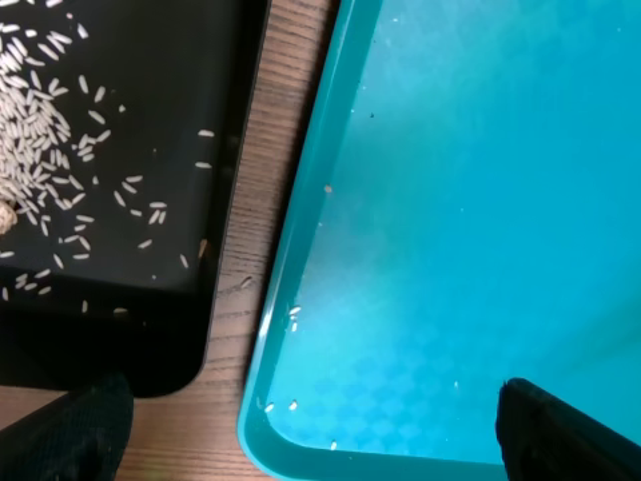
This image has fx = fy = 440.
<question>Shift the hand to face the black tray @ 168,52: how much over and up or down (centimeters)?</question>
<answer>5.5 cm to the left, then 6.5 cm up</answer>
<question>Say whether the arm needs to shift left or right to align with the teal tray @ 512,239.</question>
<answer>right</answer>
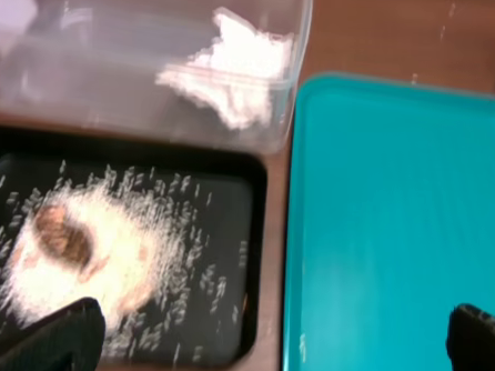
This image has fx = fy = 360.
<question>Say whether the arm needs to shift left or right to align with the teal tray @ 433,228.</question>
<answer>right</answer>
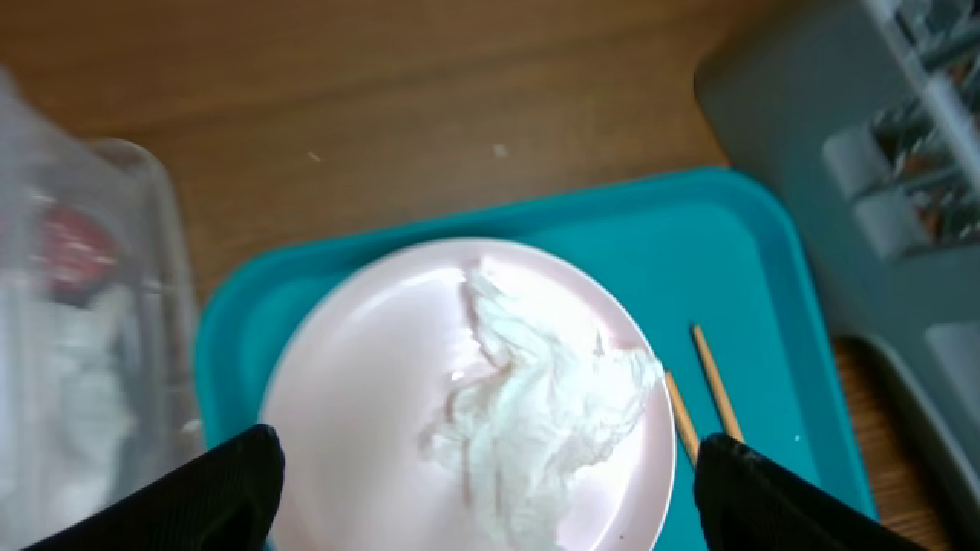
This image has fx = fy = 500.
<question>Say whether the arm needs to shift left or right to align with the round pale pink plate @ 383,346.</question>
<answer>left</answer>
